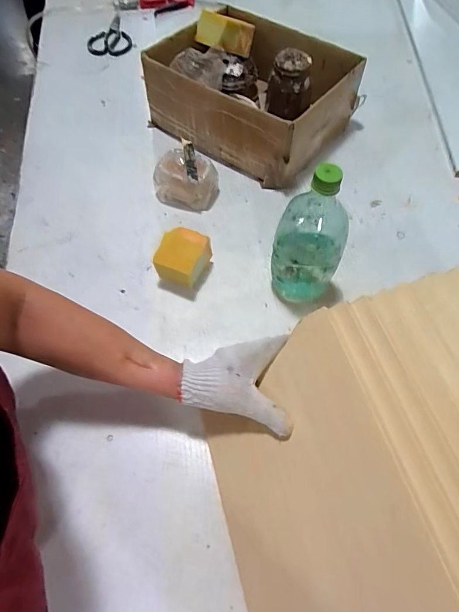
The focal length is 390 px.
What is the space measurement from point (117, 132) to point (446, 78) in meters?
0.872

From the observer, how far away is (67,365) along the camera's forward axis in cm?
40.5

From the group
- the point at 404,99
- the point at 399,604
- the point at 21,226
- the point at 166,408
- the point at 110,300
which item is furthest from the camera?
the point at 404,99

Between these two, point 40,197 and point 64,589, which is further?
point 40,197

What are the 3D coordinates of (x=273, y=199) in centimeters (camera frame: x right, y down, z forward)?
(7.5, -18.0, 66.6)

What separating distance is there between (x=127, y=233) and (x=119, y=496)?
38.2cm

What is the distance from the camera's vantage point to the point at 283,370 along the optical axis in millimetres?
419

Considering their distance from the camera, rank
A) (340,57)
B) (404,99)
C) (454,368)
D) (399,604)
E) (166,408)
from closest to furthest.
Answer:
(399,604) → (454,368) → (166,408) → (340,57) → (404,99)

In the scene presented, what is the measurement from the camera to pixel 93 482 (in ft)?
1.459

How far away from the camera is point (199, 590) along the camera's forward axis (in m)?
0.394

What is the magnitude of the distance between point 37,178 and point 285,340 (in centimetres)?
55.6

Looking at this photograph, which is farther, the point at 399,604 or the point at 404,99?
the point at 404,99

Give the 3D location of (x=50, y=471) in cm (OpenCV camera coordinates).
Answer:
(-20.3, 18.9, 44.8)

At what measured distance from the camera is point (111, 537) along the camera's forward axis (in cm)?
41.5

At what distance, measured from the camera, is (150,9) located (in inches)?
40.29

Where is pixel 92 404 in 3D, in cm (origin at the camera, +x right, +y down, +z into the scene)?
(-17.0, 12.2, 48.9)

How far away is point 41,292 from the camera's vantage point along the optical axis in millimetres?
393

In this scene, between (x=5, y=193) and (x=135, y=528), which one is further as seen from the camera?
(x=5, y=193)

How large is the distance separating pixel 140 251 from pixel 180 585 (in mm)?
431

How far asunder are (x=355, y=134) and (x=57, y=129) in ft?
1.949

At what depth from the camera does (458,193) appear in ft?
2.259

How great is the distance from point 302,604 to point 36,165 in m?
0.767

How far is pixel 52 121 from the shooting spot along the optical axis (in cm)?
81.0
